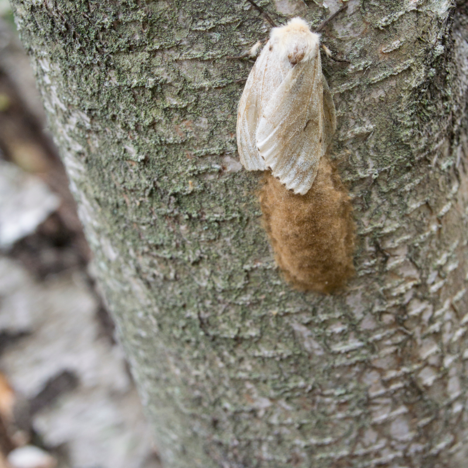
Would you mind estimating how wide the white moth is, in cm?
1.7
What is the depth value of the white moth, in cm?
10.4
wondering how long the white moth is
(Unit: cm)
3.0
